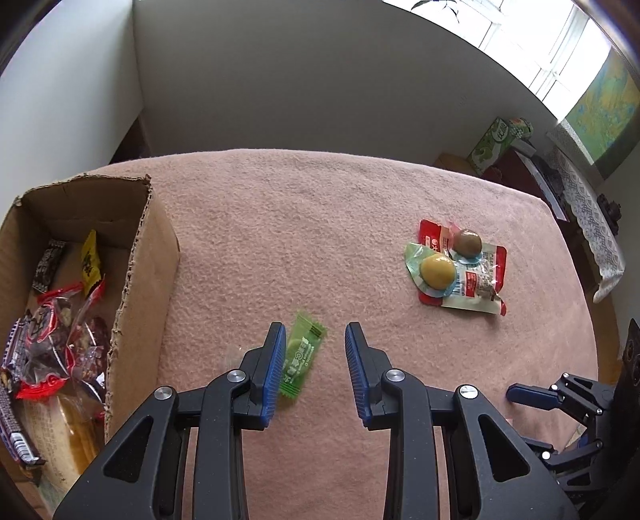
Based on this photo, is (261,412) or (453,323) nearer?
(261,412)

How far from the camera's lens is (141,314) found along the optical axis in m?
0.09

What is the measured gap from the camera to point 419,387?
2.70 inches

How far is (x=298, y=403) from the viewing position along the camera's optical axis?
12.5 cm

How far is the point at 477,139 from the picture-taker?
0.70 m

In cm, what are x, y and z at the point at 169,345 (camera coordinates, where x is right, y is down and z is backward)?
(-8.7, 4.8, -12.3)

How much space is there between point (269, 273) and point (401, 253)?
0.338 feet

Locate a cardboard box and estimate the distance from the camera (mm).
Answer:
(131,256), 79 mm

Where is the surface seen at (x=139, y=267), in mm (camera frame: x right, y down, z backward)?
(-74, 1, -84)

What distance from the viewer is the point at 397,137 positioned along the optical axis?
2.253 ft

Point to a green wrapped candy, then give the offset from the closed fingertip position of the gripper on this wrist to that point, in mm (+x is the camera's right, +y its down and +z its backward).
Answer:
(301, 358), offset (-7, 17, 0)

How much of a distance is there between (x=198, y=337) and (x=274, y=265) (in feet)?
0.22

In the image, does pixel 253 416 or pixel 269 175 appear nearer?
pixel 253 416

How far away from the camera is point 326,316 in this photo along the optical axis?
6.00 inches

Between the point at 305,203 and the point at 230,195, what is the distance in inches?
2.36

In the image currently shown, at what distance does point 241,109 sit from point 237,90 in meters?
0.06

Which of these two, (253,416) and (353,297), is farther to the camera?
(353,297)

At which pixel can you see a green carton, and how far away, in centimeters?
(496, 142), 62.6 centimeters

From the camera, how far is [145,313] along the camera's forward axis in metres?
0.09

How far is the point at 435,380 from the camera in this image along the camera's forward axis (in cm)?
14.5
